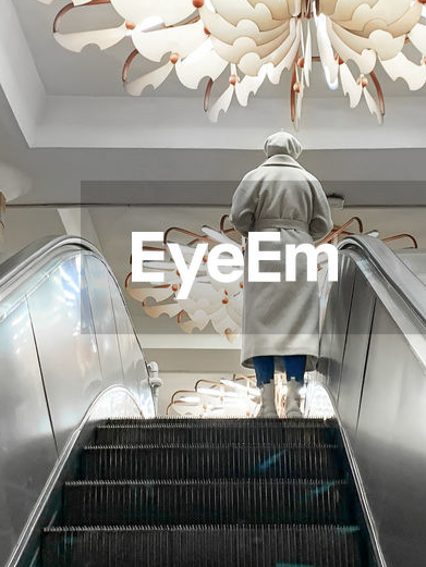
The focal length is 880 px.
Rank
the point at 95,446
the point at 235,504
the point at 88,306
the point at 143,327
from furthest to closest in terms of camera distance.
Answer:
the point at 143,327 > the point at 88,306 > the point at 95,446 > the point at 235,504

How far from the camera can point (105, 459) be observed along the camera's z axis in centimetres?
388

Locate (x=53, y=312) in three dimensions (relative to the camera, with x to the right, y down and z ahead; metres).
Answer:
(-0.71, 0.13, 3.97)

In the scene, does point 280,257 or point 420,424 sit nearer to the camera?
point 420,424

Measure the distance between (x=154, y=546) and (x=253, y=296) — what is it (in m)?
2.83

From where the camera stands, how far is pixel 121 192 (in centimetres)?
890

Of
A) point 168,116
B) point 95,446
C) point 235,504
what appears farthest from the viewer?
point 168,116

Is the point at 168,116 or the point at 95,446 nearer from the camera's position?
the point at 95,446

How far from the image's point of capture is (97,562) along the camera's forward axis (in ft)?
9.63

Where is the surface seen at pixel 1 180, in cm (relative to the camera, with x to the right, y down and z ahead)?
(-205, -101, 857)

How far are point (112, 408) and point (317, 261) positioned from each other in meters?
1.60

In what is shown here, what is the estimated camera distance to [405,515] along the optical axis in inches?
95.1

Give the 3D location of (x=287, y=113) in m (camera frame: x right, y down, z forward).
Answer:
(0.71, -1.62, 8.30)

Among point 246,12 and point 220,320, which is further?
point 220,320

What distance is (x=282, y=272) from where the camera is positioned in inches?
215

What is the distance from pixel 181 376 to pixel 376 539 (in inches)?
567

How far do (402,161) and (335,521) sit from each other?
5.59 metres

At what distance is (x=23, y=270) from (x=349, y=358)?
1.79m

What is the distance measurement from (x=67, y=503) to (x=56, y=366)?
25.0 inches

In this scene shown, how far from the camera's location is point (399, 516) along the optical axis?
8.21 ft

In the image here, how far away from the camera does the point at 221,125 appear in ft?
26.9

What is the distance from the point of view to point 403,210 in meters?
10.4

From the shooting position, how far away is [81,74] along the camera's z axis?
783 centimetres
